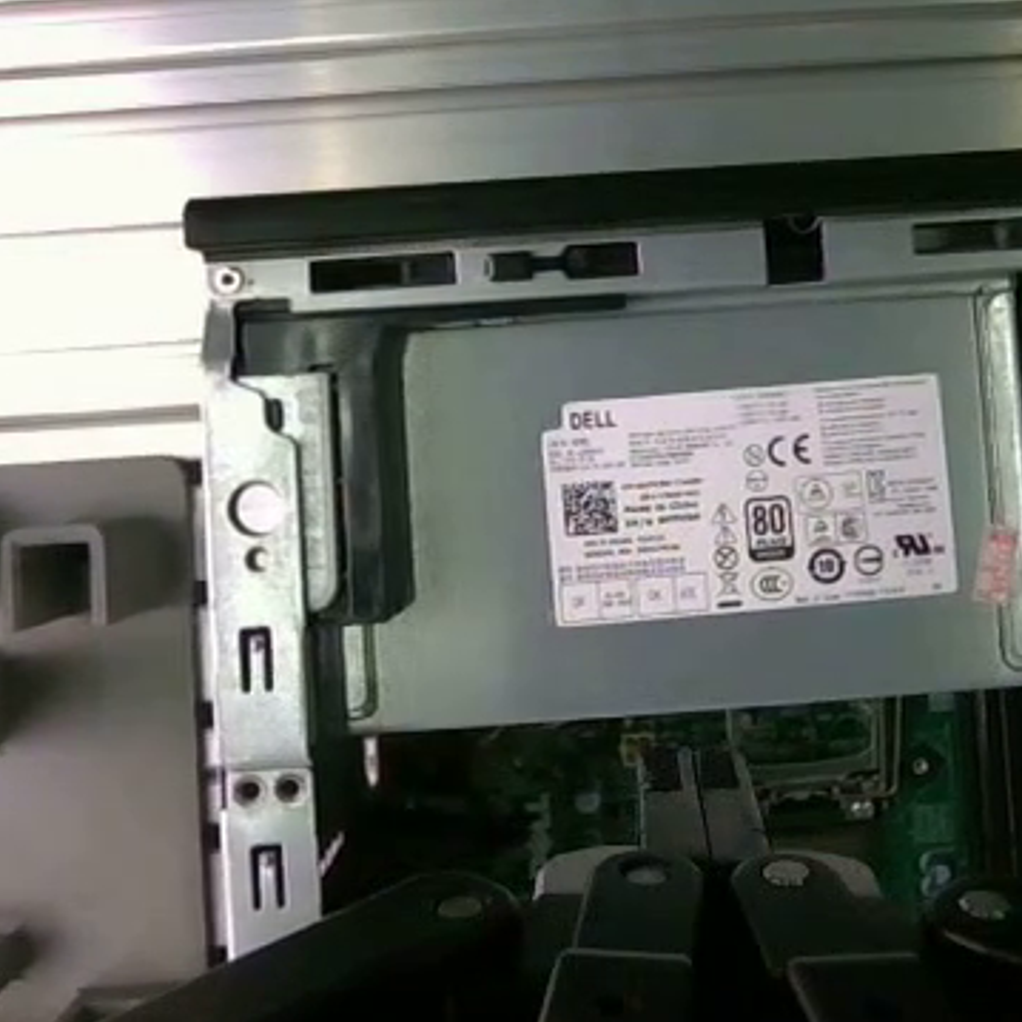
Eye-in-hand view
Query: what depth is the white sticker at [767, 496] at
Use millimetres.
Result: 216
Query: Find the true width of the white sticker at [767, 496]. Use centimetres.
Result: 4.2
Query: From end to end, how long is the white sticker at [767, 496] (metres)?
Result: 0.077
